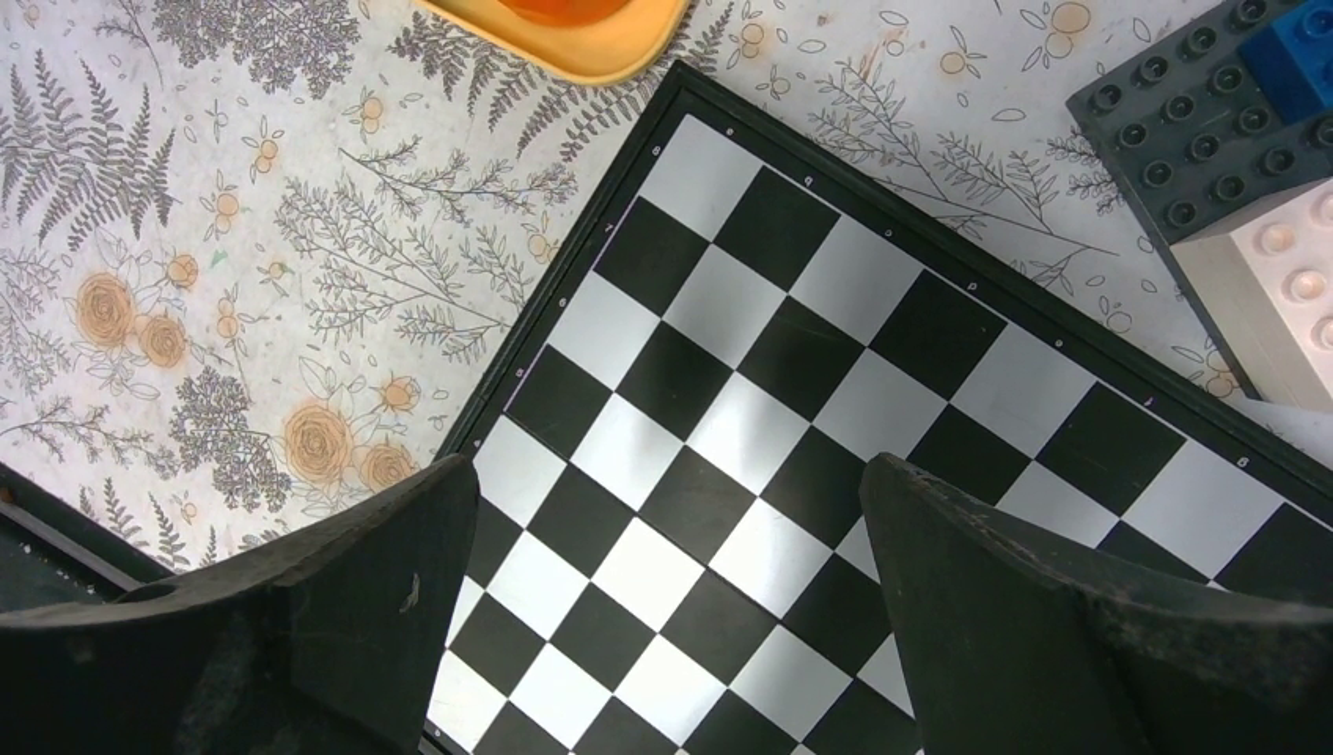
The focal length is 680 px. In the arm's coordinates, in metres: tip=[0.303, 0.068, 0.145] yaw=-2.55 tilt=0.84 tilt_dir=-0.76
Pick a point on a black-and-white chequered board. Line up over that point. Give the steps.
Black-and-white chequered board: at (766, 345)
Going straight down, the gripper lands at: (745, 413)
Gap right in the image ≈ 0.008 m
Gap up in the image ≈ 0.027 m
Image right, in the arm's axes = (cos(yaw), sin(yaw)) = (cos(-2.55), sin(-2.55)) = (-0.830, -0.558)
Image up, in the arm's axes = (-sin(yaw), cos(yaw)) = (0.558, -0.830)
Move = gap right * image right + gap up * image up = 0.008 * (-0.830, -0.558) + 0.027 * (0.558, -0.830) = (0.008, -0.027) m
Target = tip + move = (0.303, 0.068) + (0.008, -0.027) = (0.311, 0.041) m
Distance to move = sqrt(0.008^2 + (-0.027)^2) = 0.028 m
Already lined up (within 0.02 m)? 0.028 >= 0.02, so no
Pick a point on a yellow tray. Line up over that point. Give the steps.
Yellow tray: at (594, 54)
Going straight down, the gripper lands at: (745, 413)
Gap right in the image ≈ -0.065 m
Gap up in the image ≈ 0.149 m
Image right, in the arm's axes = (cos(yaw), sin(yaw)) = (cos(-2.55), sin(-2.55)) = (-0.830, -0.558)
Image up, in the arm's axes = (-sin(yaw), cos(yaw)) = (0.558, -0.830)
Move = gap right * image right + gap up * image up = -0.065 * (-0.830, -0.558) + 0.149 * (0.558, -0.830) = (0.137, -0.087) m
Target = tip + move = (0.303, 0.068) + (0.137, -0.087) = (0.440, -0.019) m
Distance to move = sqrt(0.137^2 + (-0.087)^2) = 0.162 m
Already lined up (within 0.02 m)? 0.162 >= 0.02, so no
